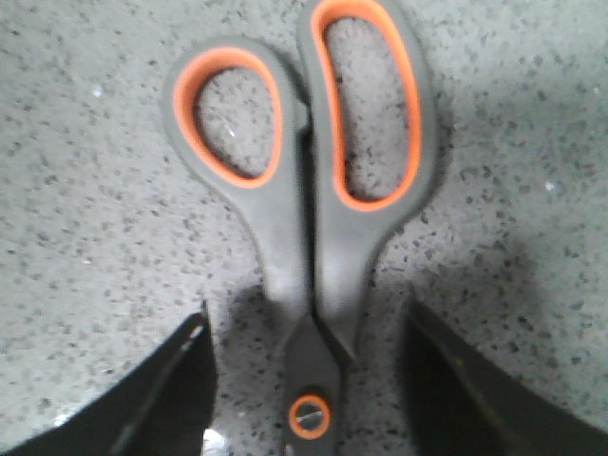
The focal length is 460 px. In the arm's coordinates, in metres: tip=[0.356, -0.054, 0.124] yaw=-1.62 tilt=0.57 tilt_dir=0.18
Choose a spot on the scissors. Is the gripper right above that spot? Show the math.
Scissors: pixel (317, 252)
Going straight down, the gripper lands at: (315, 341)
Gap right in the picture ≈ 0.002 m
Gap up in the picture ≈ 0.024 m
Picture right, in the arm's axes = (cos(yaw), sin(yaw)) = (cos(-1.62), sin(-1.62)) = (-0.049, -0.999)
Picture up, in the arm's axes = (-sin(yaw), cos(yaw)) = (0.999, -0.049)
Move = gap right · picture right + gap up · picture up = 0.002 · (-0.049, -0.999) + 0.024 · (0.999, -0.049) = (0.024, -0.003) m
Target = tip + move = (0.356, -0.054) + (0.024, -0.003) = (0.380, -0.057) m
Distance to move = √(0.024² + (-0.003)²) = 0.024 m
Lined up (within 0.02 m)? 0.024 ≥ 0.02, so no
